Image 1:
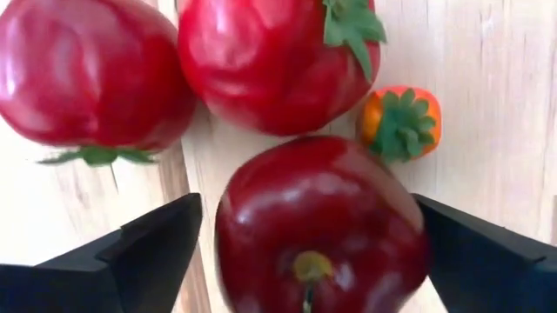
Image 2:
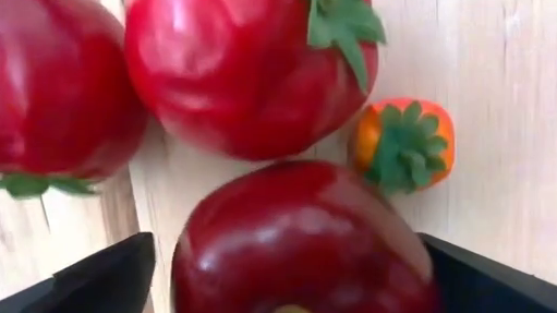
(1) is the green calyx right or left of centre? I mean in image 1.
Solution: right
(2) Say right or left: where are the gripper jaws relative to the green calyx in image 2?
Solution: left
